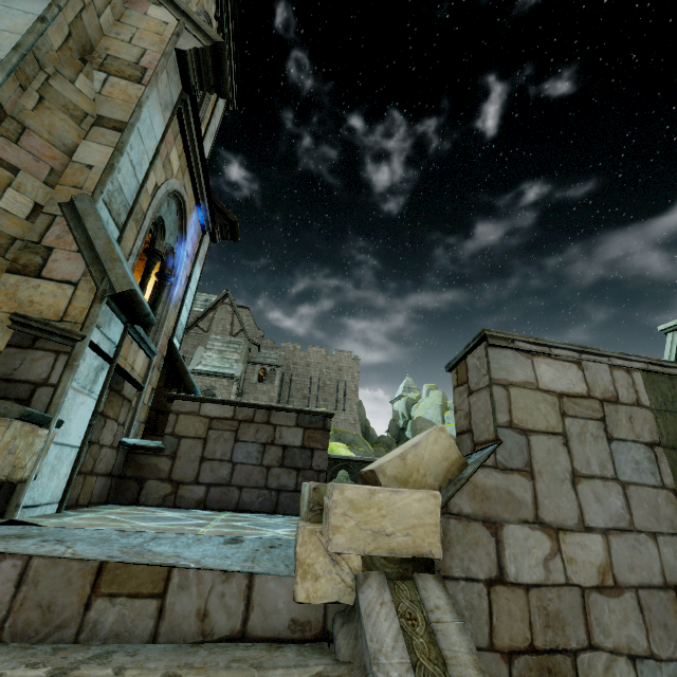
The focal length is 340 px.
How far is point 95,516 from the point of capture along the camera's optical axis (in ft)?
10.8

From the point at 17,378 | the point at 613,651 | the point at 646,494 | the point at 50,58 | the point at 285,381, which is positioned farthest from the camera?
the point at 285,381

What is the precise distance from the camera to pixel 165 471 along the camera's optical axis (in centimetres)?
496

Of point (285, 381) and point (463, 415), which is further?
point (285, 381)

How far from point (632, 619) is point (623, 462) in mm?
1012

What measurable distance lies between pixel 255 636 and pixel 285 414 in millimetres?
3936

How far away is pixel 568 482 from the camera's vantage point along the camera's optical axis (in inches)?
97.6

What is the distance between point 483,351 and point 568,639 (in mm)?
1899

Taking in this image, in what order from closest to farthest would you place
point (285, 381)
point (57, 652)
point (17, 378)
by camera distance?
1. point (57, 652)
2. point (17, 378)
3. point (285, 381)

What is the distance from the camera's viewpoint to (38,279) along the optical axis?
3.49 metres

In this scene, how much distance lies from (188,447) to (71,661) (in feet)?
12.6

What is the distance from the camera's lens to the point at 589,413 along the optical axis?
2.74 metres

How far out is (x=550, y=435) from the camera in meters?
2.59

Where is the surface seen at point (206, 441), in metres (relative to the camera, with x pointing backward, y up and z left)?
(-5.24, -1.60, 2.04)

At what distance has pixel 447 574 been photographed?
2.06 metres

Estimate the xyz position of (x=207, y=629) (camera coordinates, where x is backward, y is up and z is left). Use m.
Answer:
(-1.72, -1.48, 0.66)

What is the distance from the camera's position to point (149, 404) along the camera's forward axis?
22.9ft

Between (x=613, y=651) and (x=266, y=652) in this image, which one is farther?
(x=613, y=651)

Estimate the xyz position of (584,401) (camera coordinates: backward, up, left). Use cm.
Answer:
(-278, -52, -202)

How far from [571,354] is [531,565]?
5.62 ft

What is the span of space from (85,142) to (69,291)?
84.9 inches

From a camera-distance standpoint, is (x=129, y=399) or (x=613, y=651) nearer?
(x=613, y=651)

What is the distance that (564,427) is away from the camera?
264 centimetres
